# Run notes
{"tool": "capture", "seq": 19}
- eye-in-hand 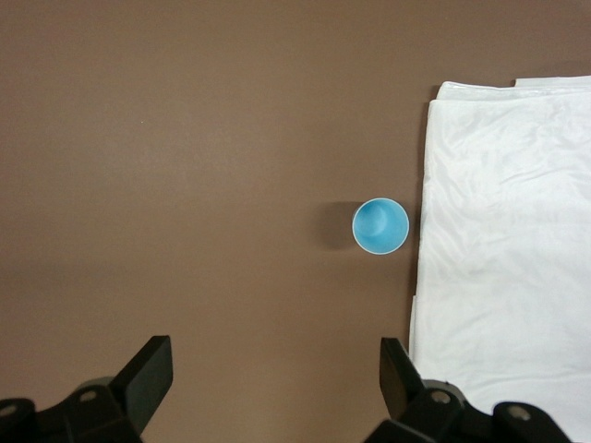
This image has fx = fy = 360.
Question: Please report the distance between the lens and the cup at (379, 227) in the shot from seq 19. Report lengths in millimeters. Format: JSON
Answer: {"result_mm": 565}

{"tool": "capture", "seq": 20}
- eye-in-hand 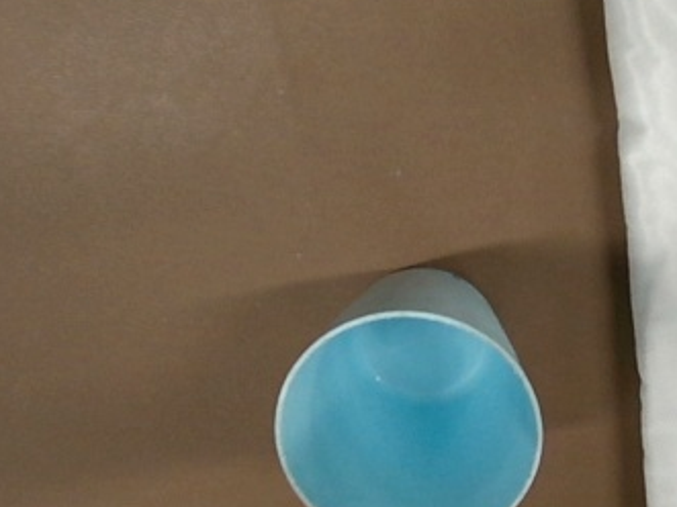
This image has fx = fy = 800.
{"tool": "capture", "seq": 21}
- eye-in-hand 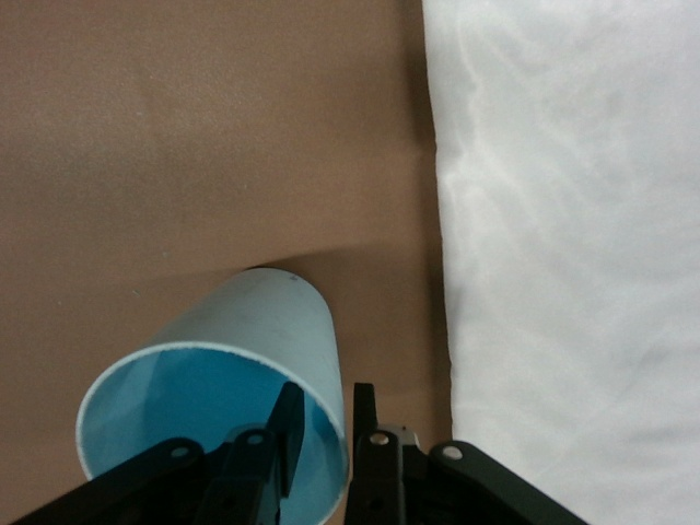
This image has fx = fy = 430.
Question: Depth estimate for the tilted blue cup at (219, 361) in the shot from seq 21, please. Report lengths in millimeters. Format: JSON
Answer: {"result_mm": 189}

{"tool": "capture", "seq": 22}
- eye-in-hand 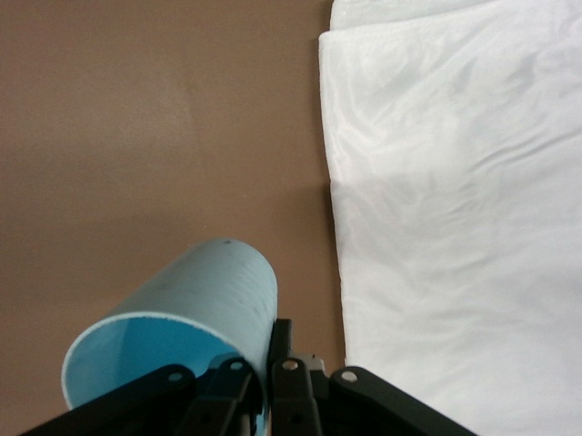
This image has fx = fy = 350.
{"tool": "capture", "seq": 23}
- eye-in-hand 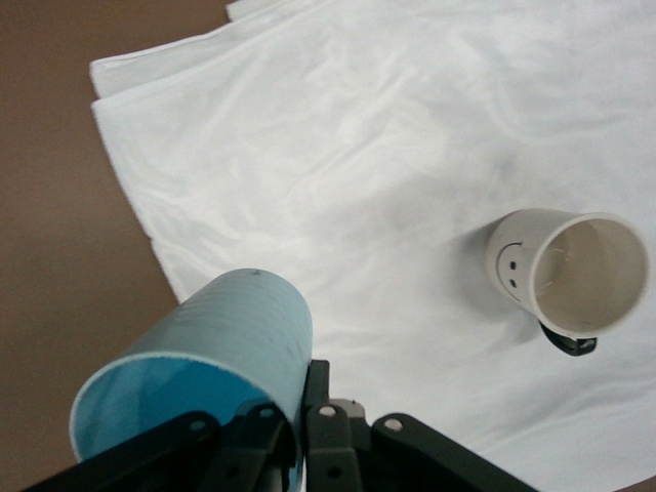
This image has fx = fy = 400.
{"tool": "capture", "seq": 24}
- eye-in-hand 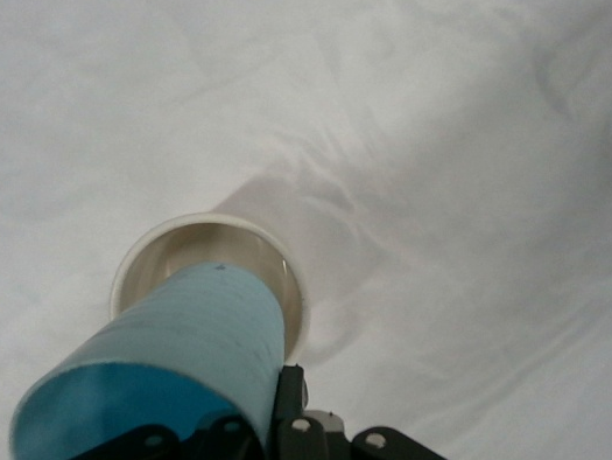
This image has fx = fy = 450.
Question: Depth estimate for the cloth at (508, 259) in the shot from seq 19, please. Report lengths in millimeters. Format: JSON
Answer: {"result_mm": 558}

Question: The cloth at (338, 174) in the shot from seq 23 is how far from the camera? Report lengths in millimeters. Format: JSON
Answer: {"result_mm": 341}

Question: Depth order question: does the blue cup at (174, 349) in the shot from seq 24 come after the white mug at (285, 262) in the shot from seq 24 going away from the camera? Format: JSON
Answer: {"result": false}

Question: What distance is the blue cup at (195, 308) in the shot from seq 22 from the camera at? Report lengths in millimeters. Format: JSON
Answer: {"result_mm": 115}

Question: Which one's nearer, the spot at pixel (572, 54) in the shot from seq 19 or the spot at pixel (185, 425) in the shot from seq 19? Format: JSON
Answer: {"result": "spot at pixel (572, 54) in the shot from seq 19"}

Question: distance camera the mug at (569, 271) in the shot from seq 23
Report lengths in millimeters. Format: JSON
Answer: {"result_mm": 354}

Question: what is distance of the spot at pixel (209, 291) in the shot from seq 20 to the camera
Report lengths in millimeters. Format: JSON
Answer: {"result_mm": 310}

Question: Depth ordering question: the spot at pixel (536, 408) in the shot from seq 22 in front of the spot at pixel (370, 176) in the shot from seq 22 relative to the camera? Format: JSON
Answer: {"result": false}

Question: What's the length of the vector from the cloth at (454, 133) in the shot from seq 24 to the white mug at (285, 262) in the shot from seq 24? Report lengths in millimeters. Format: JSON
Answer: {"result_mm": 137}

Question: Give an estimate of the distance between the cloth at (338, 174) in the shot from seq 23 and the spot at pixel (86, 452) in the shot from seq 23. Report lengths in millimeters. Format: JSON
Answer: {"result_mm": 265}

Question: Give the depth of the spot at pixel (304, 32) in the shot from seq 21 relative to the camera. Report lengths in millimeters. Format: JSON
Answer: {"result_mm": 153}

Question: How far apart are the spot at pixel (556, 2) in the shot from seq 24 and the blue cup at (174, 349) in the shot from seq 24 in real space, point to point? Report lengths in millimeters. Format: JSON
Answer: {"result_mm": 311}

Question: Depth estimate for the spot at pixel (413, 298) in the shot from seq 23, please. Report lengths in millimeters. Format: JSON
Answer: {"result_mm": 373}

